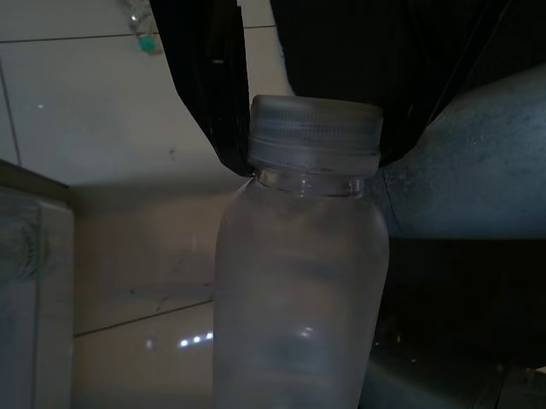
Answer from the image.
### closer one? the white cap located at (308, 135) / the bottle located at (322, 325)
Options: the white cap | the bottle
the white cap

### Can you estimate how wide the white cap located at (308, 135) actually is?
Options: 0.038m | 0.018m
0.018m

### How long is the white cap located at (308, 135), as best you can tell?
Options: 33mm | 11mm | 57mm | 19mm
33mm

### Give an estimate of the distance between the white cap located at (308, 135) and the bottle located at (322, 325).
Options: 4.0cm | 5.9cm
5.9cm

